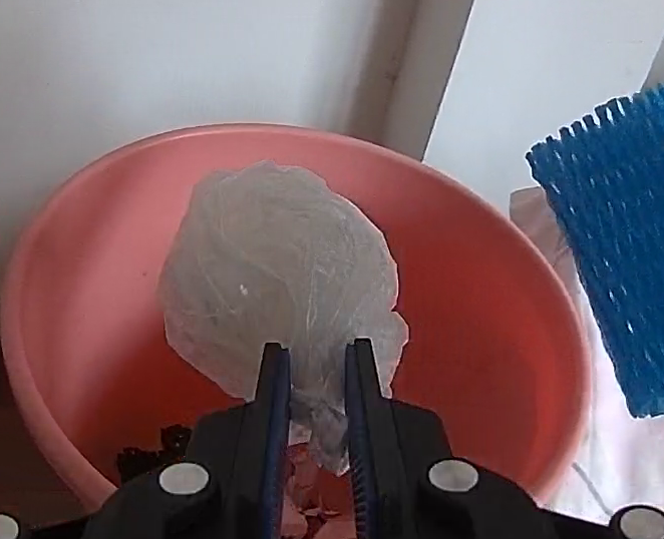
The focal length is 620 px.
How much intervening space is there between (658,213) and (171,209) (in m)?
0.223

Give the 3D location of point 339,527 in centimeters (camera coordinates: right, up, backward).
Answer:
(0.4, -14.1, -31.7)

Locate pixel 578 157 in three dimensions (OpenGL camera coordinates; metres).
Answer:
(0.071, 0.031, -0.167)

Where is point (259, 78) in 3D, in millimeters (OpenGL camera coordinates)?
(-77, 201, -631)

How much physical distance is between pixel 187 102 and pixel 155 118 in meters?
0.038

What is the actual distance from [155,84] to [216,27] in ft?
0.284

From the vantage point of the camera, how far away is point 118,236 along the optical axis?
0.274 m

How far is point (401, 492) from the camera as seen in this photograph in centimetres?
8.2

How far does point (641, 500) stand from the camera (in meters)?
0.223

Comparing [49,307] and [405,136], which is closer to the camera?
[49,307]

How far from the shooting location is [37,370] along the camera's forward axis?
188 millimetres

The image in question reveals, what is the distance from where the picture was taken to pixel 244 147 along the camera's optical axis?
298mm

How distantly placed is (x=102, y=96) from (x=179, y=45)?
0.314 feet

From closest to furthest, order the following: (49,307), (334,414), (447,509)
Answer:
(447,509) < (334,414) < (49,307)

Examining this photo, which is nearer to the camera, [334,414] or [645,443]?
[334,414]

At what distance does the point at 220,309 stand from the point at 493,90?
525mm

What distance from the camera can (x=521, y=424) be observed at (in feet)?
0.810

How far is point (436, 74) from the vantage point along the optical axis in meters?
0.586

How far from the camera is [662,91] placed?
0.160 metres

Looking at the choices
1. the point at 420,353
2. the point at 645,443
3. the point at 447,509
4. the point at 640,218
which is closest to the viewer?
the point at 447,509

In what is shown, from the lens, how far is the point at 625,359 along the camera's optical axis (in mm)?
149

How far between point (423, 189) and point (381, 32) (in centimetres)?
39.2

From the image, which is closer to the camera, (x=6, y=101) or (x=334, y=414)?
(x=334, y=414)
